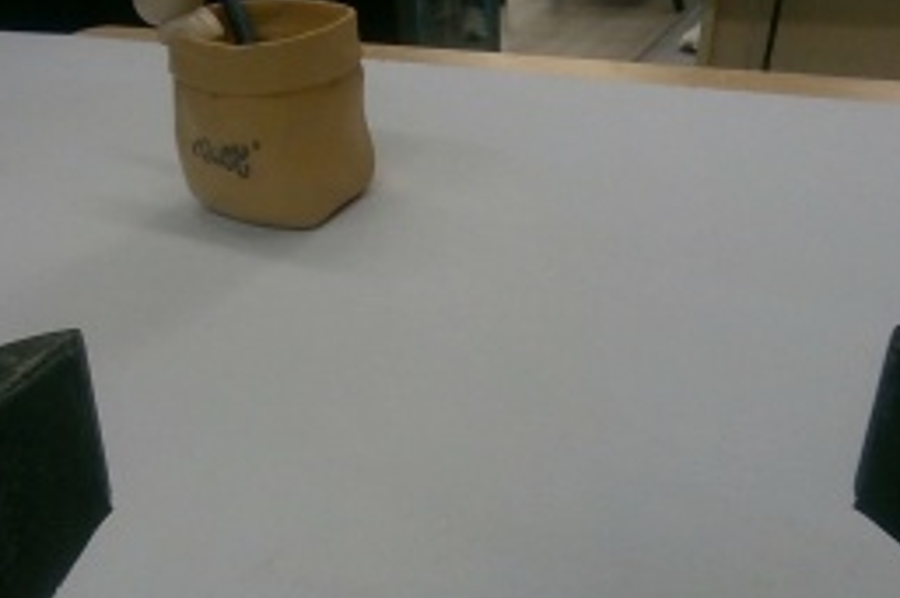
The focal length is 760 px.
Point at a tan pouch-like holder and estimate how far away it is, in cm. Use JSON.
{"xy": [267, 113], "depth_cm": 29.3}
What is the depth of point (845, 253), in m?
0.273
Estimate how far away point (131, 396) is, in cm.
24.4
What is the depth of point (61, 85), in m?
0.522
